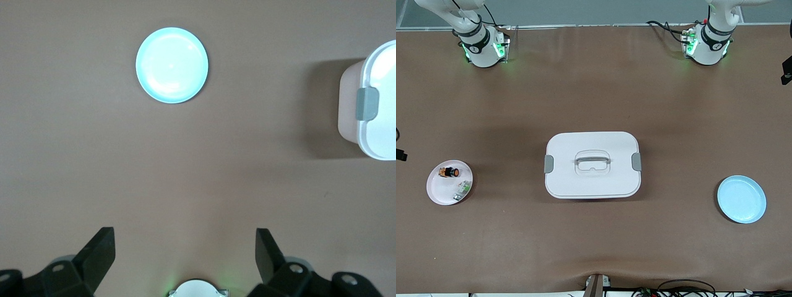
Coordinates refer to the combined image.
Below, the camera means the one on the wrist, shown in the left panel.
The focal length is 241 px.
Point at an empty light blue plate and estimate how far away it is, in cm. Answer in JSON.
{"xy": [172, 65], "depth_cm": 61.8}
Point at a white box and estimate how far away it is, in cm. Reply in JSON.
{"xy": [373, 105], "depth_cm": 47.3}
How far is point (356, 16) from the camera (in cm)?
58.5
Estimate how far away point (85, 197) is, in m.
0.705
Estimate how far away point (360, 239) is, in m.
0.696
